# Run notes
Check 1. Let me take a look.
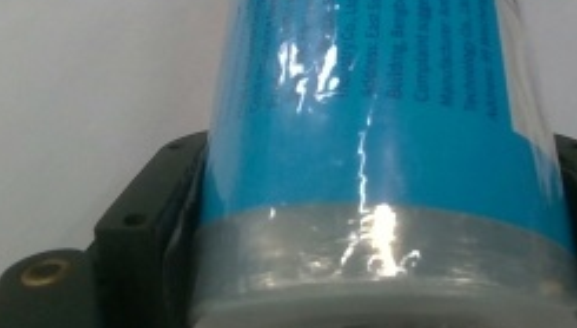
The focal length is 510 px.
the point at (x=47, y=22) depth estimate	5.7 inches
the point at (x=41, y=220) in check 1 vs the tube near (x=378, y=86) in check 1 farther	The point at (x=41, y=220) in check 1
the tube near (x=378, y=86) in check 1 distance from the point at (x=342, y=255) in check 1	0.8 inches
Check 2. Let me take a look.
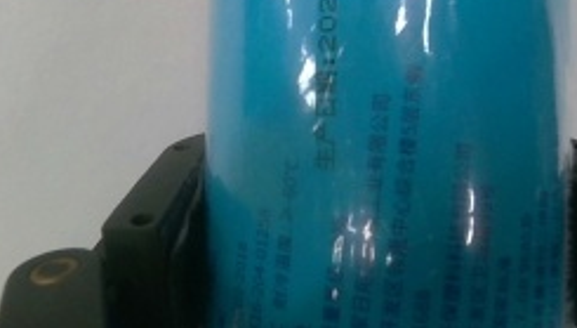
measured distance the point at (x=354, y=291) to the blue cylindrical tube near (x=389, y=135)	0.8 inches
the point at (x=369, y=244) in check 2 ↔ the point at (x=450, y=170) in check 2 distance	0.5 inches
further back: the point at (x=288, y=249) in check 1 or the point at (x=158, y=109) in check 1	The point at (x=158, y=109) in check 1
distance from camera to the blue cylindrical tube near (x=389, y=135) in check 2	2.4 inches
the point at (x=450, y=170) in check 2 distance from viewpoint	2.4 inches
